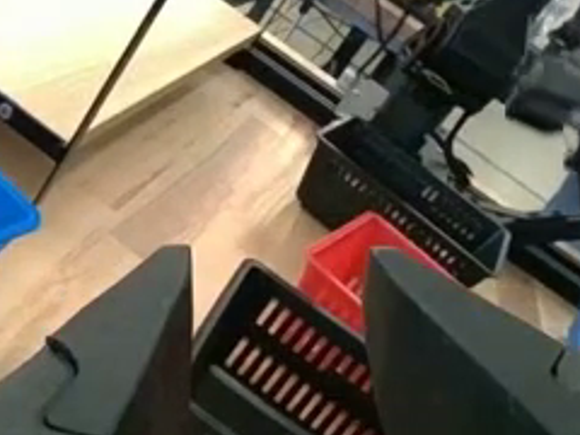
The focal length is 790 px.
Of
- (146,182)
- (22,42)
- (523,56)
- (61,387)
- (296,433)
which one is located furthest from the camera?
(523,56)

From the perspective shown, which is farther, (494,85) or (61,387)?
(494,85)

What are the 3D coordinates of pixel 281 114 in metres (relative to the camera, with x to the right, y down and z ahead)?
(-0.010, -0.096, 0.728)

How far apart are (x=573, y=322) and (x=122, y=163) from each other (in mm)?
428

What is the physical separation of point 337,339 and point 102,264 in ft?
0.399

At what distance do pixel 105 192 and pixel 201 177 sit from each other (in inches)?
3.96

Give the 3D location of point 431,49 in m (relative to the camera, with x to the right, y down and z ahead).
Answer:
(0.128, -0.155, 0.722)

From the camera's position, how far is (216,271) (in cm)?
44.6

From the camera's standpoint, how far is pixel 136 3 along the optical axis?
0.574 metres

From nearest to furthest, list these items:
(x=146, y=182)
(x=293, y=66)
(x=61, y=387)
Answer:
(x=61, y=387), (x=146, y=182), (x=293, y=66)

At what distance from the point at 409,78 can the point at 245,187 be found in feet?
0.854

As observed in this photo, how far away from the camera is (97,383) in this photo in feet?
0.218

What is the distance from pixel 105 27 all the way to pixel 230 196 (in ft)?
0.463

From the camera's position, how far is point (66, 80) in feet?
1.362

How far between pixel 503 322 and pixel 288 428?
29.7 cm

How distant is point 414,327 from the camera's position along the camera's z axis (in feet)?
0.289

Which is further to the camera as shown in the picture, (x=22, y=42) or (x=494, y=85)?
(x=494, y=85)

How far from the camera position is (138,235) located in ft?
1.400

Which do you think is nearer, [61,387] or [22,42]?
[61,387]

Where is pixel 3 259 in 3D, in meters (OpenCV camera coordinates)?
(-0.129, 0.019, 0.345)

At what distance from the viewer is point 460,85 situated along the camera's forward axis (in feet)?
2.415

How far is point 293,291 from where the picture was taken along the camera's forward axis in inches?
14.22

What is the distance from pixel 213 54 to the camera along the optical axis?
601 millimetres
